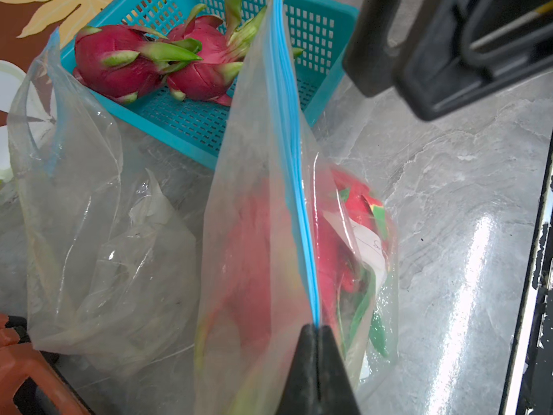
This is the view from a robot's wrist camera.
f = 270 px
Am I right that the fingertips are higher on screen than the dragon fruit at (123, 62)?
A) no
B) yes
A
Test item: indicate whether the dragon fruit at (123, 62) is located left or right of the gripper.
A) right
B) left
B
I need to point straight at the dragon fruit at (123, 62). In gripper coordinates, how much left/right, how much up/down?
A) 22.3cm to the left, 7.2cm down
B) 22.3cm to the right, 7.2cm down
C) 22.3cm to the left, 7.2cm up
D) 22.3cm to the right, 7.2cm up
C
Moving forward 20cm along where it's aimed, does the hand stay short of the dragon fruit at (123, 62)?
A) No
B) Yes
B
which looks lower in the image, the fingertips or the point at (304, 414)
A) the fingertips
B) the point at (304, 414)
B
